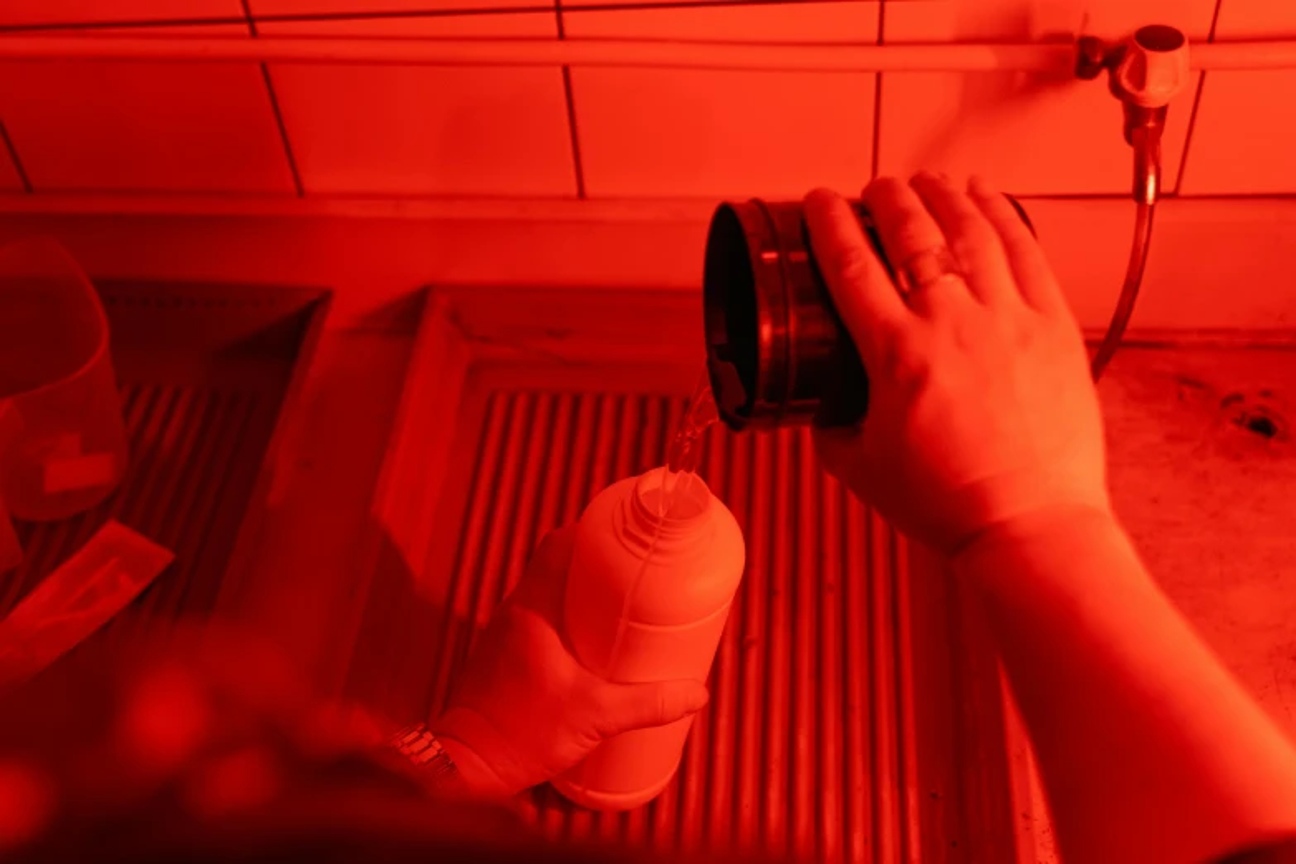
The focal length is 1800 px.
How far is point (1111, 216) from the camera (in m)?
1.122
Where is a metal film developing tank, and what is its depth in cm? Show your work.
Location: (778, 321)
Opposite edges: (758, 199), (798, 424)
Size in the image = sqrt((798 - 758)**2 + (424 - 199)**2) = 229 px
Physical size ~ 10.9 cm
Depth = focal length * physical size / size in the image = 1800 * 10.9 / 229 = 85.7 cm
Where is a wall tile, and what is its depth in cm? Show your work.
Location: (429, 116)
Opposite edges: (280, 106), (568, 126)
Size in the image = sqrt((568 - 280)**2 + (126 - 106)**2) = 289 px
Physical size ~ 18.5 cm
Depth = focal length * physical size / size in the image = 1800 * 18.5 / 289 = 115.2 cm
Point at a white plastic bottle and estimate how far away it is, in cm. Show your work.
Location: (646, 618)
Opposite edges: (616, 810), (662, 469)
Size in the image = sqrt((662 - 616)**2 + (810 - 469)**2) = 344 px
Physical size ~ 17.5 cm
Depth = focal length * physical size / size in the image = 1800 * 17.5 / 344 = 91.6 cm
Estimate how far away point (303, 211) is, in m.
1.192
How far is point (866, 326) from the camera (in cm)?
83.0
